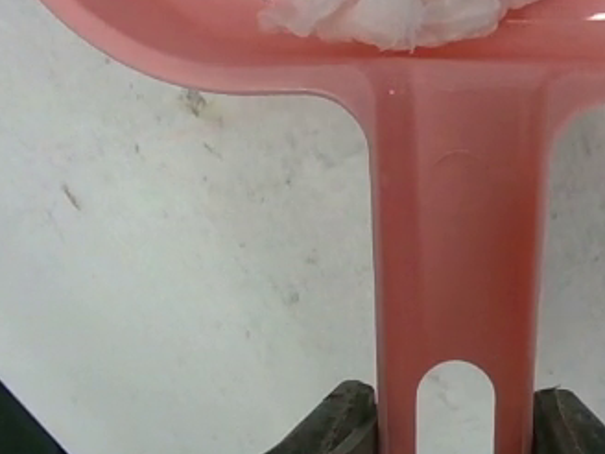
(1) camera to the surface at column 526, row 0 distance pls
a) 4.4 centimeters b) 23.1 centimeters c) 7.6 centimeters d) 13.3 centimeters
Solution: d) 13.3 centimeters
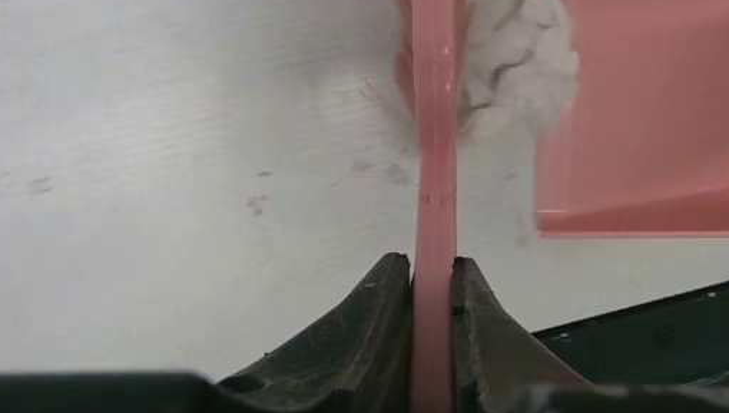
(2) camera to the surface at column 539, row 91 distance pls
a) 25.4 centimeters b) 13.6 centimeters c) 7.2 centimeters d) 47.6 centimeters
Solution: a) 25.4 centimeters
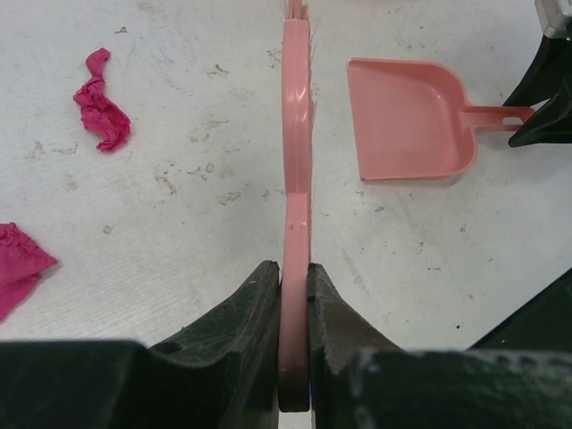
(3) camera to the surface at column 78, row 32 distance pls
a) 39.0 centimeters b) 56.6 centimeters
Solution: a) 39.0 centimeters
